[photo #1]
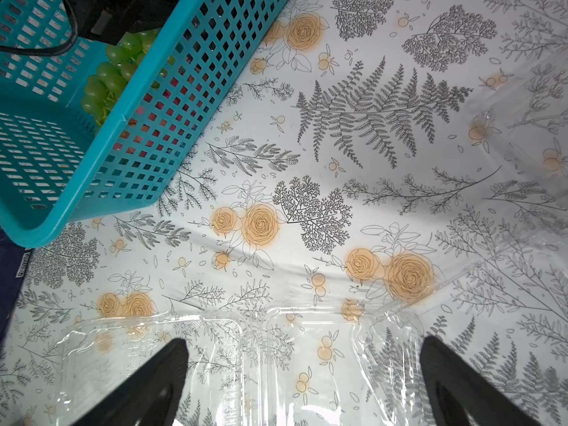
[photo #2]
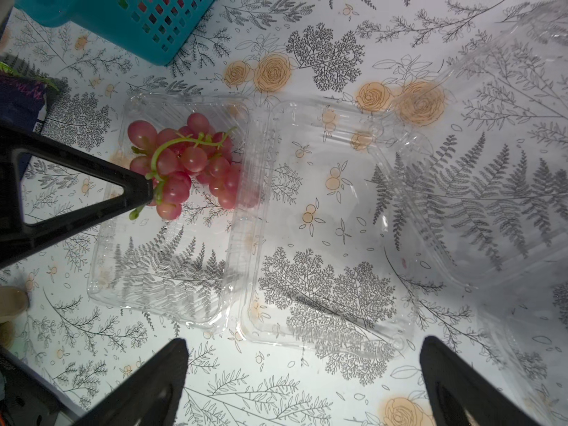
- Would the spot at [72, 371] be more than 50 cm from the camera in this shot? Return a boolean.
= false
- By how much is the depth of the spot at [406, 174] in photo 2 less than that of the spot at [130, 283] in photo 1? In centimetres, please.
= 9.2
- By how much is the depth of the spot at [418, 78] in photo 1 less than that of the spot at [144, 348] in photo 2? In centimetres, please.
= 4.1
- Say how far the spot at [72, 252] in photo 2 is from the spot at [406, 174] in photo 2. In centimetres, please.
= 37.7
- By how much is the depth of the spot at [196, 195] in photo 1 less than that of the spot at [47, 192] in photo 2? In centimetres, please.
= 5.4
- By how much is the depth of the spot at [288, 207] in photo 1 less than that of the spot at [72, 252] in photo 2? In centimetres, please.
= 6.2
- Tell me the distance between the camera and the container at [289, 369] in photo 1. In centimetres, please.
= 22.4
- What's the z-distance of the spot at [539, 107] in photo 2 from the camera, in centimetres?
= 17.3
